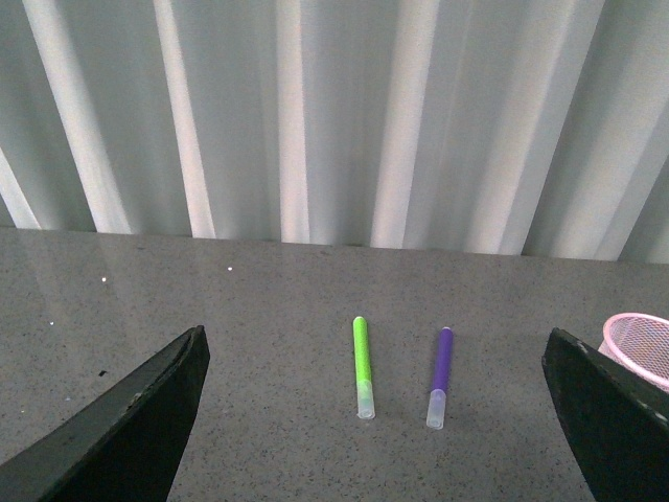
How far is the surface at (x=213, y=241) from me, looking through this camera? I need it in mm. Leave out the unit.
682
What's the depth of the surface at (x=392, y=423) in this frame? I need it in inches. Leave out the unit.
15.5
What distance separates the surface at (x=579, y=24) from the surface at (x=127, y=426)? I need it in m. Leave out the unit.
0.610
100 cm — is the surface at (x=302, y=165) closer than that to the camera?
yes
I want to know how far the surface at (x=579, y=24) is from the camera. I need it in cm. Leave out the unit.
48.8
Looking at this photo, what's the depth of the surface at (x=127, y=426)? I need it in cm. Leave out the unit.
6.7
